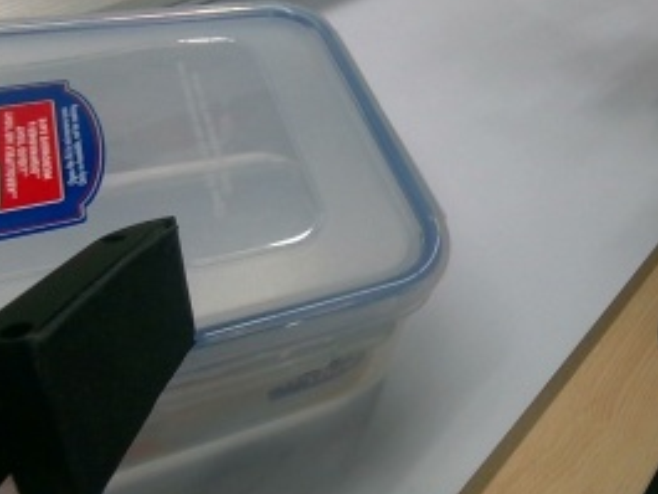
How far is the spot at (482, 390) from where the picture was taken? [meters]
Somewhere near 0.177 m.
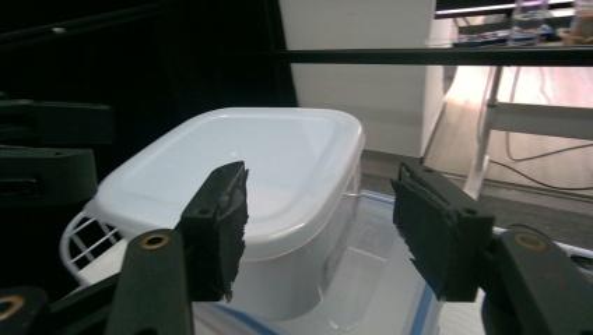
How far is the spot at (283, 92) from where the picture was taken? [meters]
Somewhere near 1.790 m.
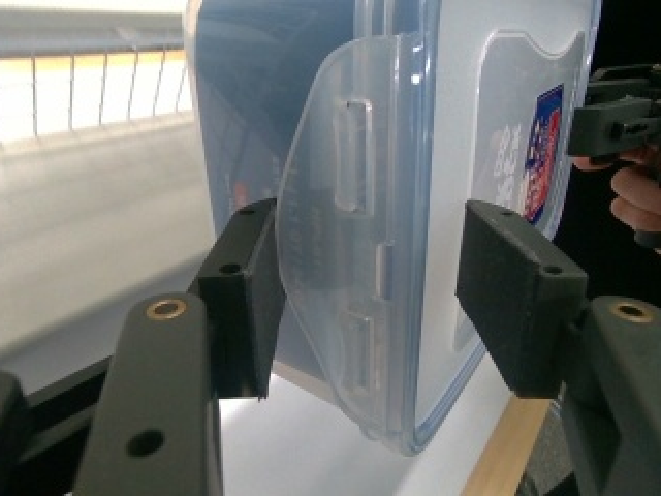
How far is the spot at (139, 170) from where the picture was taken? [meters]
Somewhere near 0.369 m.
